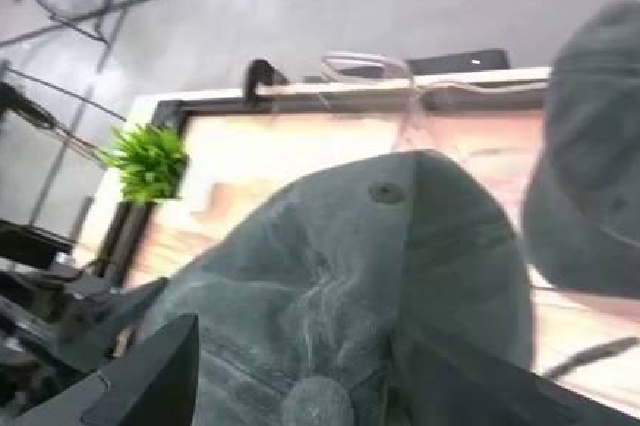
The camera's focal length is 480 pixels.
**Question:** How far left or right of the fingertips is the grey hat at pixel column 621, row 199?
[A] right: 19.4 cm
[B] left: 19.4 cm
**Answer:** [A]

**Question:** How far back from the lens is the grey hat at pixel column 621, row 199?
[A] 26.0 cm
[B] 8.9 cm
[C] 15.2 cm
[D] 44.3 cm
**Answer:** [A]

